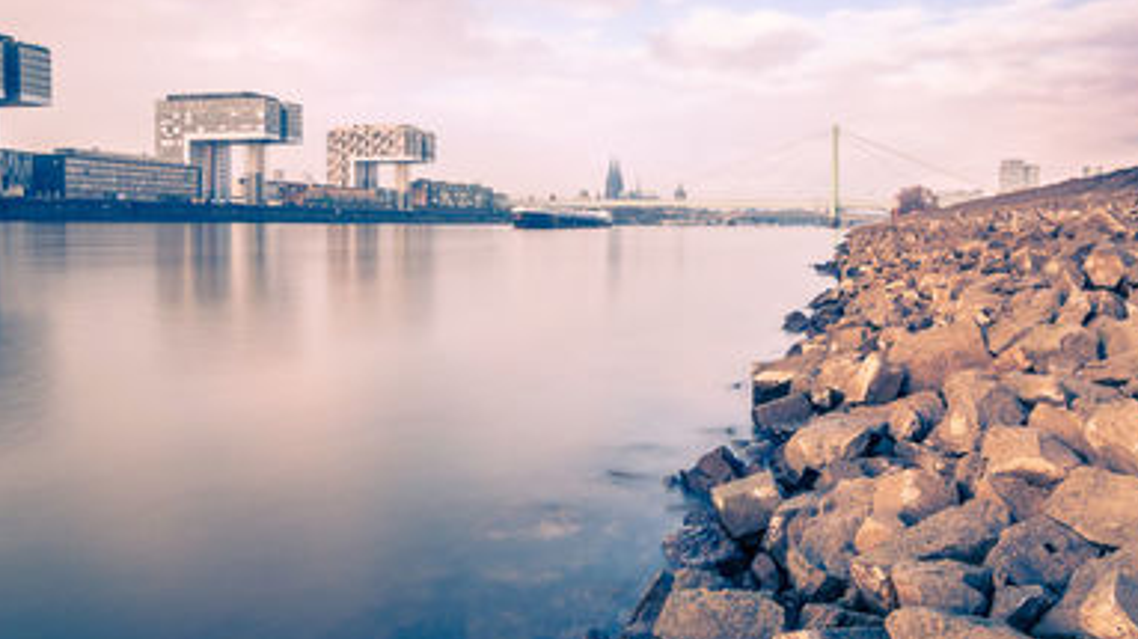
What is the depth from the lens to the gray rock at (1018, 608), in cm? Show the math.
Edges: (992, 603), (1054, 603)
Actual size across the view: about 24.2 cm
Size in pixels = 1054 - 992 = 62 px
Focal length: about 880 px
Depth = focal length * actual size / size in pixels = 880 * 24.2 / 62 = 343.5 cm
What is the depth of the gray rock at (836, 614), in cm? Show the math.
Edges: (799, 618), (882, 618)
Actual size across the view: about 35.6 cm
Size in pixels = 882 - 799 = 83 px
Depth = focal length * actual size / size in pixels = 880 * 35.6 / 83 = 377.4 cm
